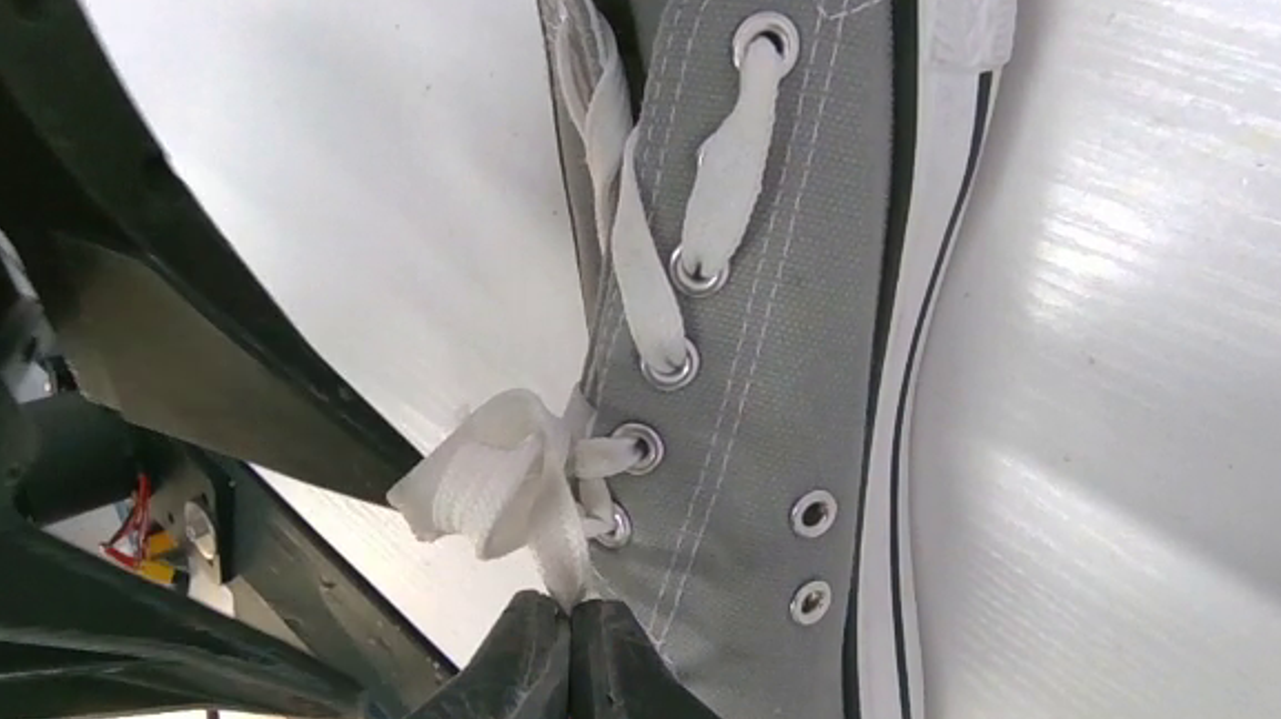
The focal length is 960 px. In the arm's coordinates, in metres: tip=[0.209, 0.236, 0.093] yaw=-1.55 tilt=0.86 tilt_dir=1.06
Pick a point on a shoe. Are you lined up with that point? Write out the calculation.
Shoe: pixel (696, 493)
Where the gripper would land if lowered straight down: (667, 555)
Gap right in the image: about 0.001 m
Gap up in the image: about 0.010 m
Image right, in the arm's axes = (cos(yaw), sin(yaw)) = (cos(-1.55), sin(-1.55)) = (0.021, -1.000)
Image up, in the arm's axes = (-sin(yaw), cos(yaw)) = (1.000, 0.021)
Move = gap right * image right + gap up * image up = 0.001 * (0.021, -1.000) + 0.010 * (1.000, 0.021) = (0.010, -0.001) m
New position = tip + move = (0.209, 0.236) + (0.010, -0.001) = (0.219, 0.235) m
Length of the move = sqrt(0.010^2 + (-0.001)^2) = 0.010 m
Lined up (within 0.02 m)? 0.010 < 0.02, so yes
